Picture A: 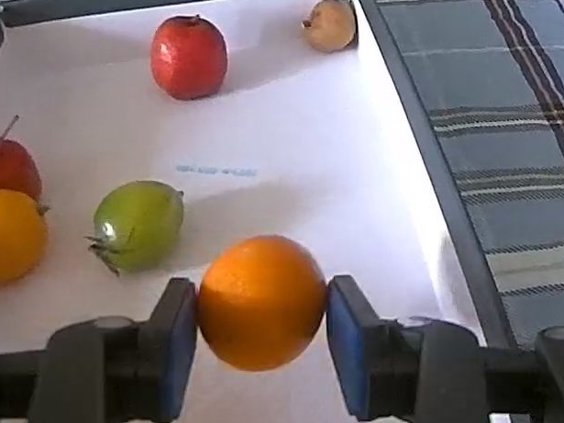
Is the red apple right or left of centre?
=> Left.
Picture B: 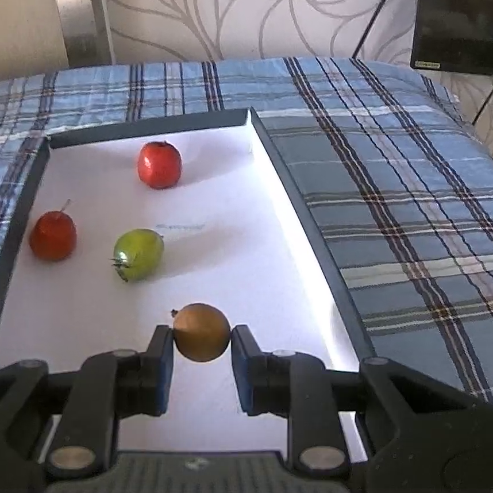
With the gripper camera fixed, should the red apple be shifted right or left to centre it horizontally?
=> Right.
